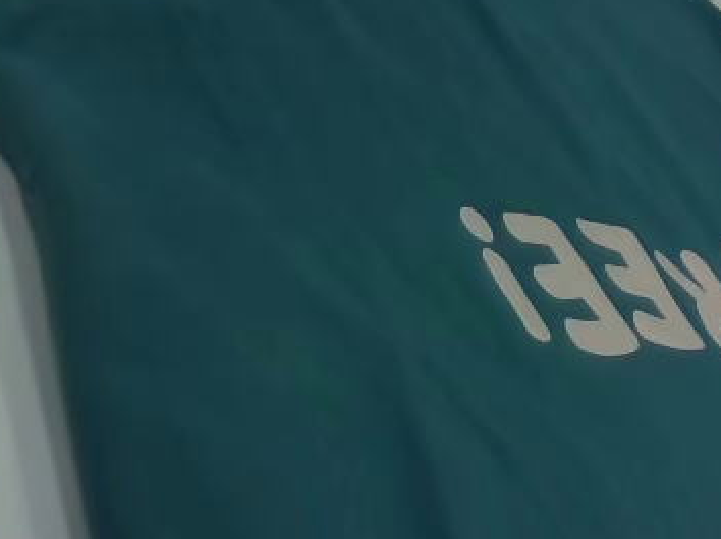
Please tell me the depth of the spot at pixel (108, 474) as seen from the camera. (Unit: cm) 22.6 centimeters.
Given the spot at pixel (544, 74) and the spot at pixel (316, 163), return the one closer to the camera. The spot at pixel (316, 163).
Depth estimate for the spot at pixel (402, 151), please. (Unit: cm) 37.7 centimeters.
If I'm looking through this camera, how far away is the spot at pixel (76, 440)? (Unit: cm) 23.0 centimeters.
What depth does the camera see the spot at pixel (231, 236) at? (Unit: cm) 29.4 centimeters.
